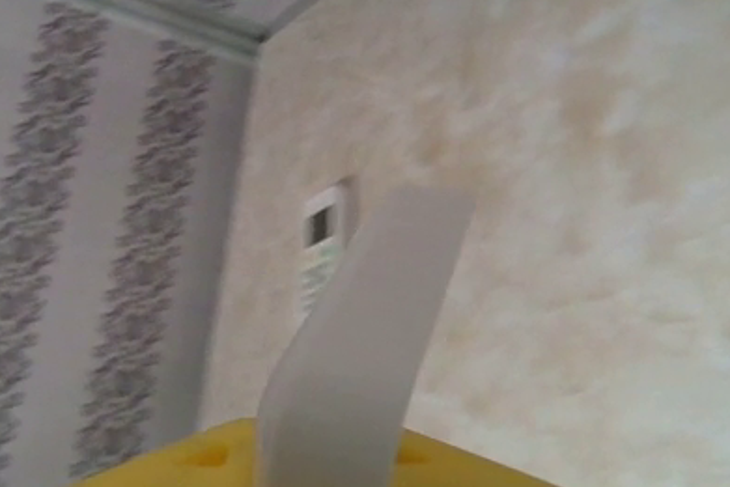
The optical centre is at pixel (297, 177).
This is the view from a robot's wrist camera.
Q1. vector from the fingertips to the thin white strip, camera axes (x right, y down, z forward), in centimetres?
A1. (0.4, -2.2, -3.3)

